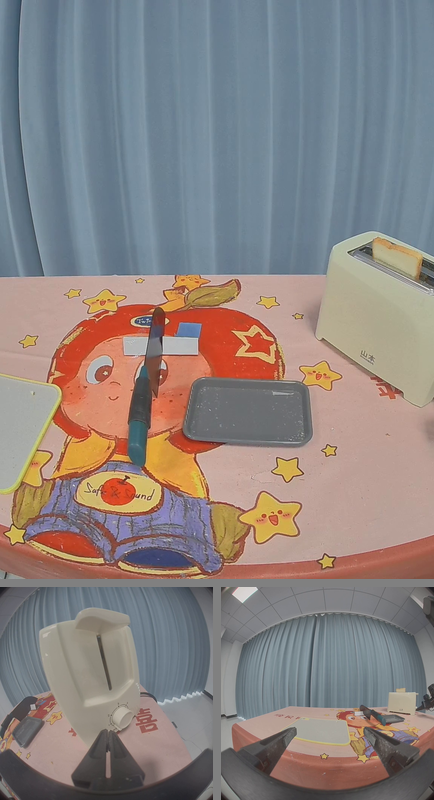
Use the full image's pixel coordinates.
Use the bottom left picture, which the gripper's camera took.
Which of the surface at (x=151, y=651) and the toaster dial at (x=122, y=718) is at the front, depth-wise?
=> The toaster dial at (x=122, y=718)
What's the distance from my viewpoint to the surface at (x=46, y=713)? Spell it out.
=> Eight inches
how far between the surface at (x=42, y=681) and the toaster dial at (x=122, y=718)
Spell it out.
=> Fifty-five inches
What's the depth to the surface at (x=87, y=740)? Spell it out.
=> Three inches
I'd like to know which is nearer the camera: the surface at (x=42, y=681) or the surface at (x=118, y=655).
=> The surface at (x=118, y=655)
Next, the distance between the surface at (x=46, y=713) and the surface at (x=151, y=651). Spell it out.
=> Forty-three inches
